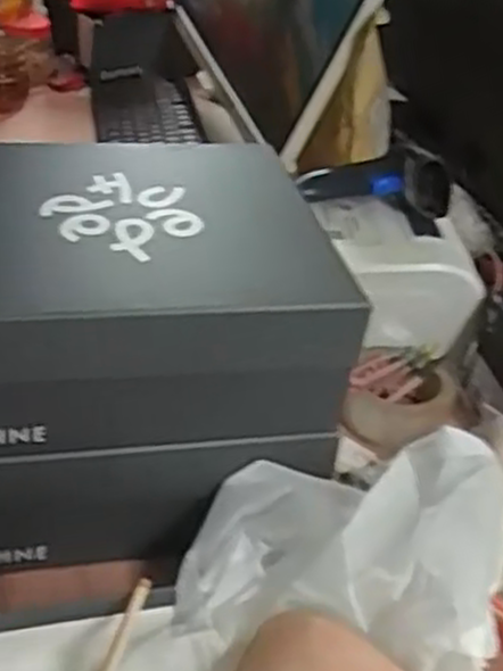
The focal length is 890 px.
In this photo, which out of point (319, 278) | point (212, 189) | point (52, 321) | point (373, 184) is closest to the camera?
point (52, 321)

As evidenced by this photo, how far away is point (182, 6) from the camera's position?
51.51 inches

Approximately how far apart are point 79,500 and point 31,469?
53 millimetres

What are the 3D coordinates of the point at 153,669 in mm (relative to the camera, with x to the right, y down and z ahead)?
(-62, 204, 577)

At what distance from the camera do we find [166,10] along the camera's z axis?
1.319 m

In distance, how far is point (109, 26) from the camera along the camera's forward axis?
133.3 centimetres

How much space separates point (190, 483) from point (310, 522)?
0.092m

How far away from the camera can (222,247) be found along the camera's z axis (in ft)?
2.061

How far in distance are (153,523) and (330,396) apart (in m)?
0.163

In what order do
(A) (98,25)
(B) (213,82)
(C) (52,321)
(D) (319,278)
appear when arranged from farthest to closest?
(A) (98,25) → (B) (213,82) → (D) (319,278) → (C) (52,321)

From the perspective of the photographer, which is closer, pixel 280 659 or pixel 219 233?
pixel 280 659

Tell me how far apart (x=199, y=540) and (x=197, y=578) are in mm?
26

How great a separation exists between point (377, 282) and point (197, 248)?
25.8 cm

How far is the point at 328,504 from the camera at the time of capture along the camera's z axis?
0.629 metres

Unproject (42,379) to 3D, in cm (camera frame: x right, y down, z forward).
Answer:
(-12.9, 2.6, 55.0)

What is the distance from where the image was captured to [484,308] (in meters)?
0.845

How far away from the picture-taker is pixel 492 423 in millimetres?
738

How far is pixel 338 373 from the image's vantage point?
612mm

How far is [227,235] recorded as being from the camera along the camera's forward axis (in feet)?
2.089

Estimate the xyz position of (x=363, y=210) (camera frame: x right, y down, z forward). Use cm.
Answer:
(11.3, -12.7, 89.9)

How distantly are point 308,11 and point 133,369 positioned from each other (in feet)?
2.174

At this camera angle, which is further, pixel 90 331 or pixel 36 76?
pixel 36 76
